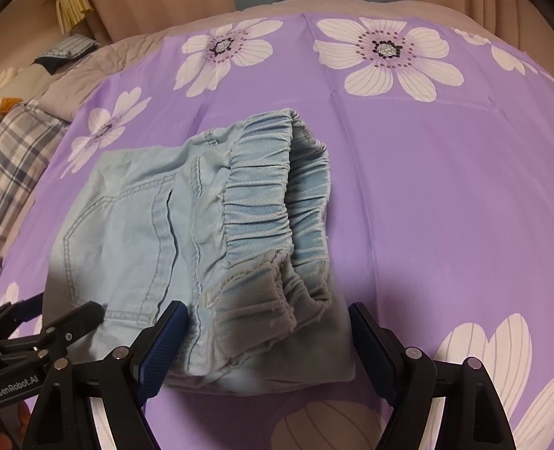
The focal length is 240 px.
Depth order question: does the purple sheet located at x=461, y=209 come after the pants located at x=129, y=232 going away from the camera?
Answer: no
